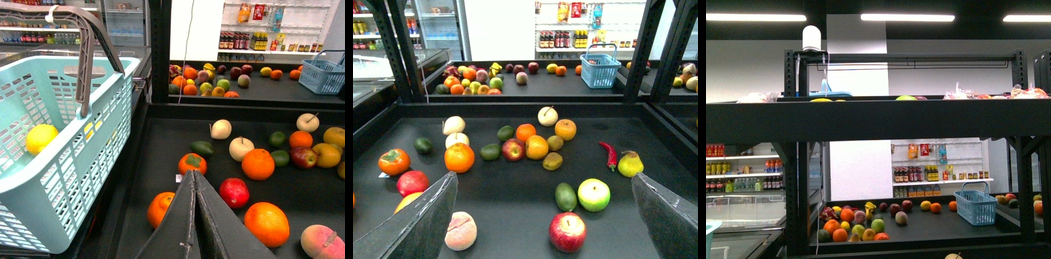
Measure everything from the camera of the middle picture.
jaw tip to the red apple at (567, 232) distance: 40.9 cm
